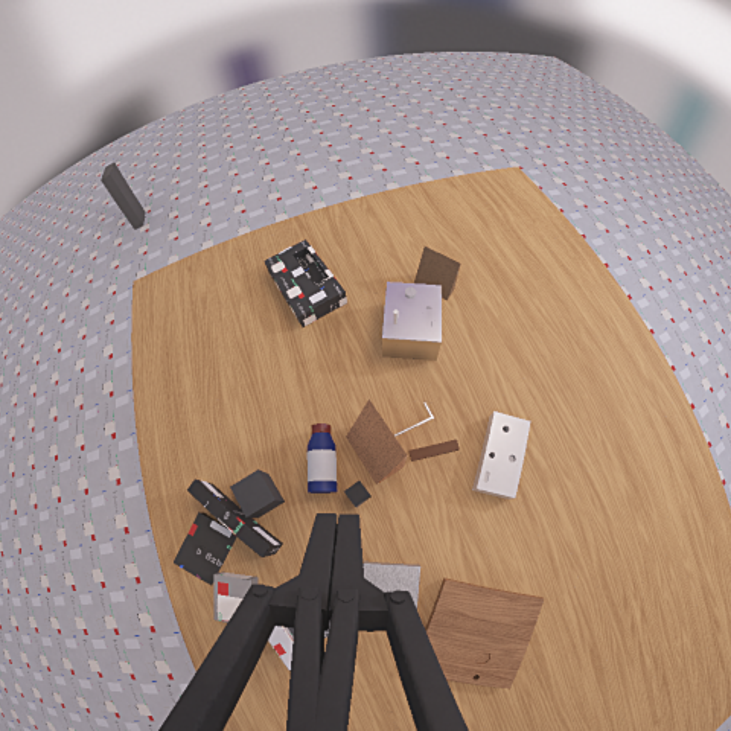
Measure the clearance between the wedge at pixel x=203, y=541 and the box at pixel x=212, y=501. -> 15 mm
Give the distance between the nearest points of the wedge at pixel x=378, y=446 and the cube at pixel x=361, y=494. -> 16 mm
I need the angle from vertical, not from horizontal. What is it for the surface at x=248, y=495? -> 90 deg
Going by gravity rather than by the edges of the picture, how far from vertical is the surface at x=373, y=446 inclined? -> 24 deg
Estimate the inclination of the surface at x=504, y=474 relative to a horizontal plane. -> 0 deg
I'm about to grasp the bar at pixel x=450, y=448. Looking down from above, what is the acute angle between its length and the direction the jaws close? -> 12 deg
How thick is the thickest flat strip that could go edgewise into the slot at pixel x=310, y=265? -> 31 mm
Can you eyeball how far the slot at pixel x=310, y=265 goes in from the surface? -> 21 mm
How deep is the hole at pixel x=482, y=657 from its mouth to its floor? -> 4 mm
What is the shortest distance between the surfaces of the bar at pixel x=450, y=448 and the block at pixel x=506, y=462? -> 36 mm
